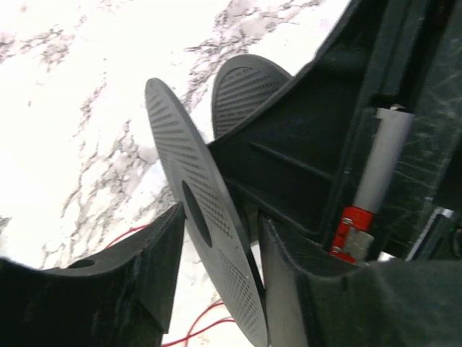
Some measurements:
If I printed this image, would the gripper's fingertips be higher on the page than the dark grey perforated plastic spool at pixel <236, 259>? yes
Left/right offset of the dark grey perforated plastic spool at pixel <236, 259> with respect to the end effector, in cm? 0.8 cm to the right
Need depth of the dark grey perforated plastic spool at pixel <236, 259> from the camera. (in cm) 13.1 cm
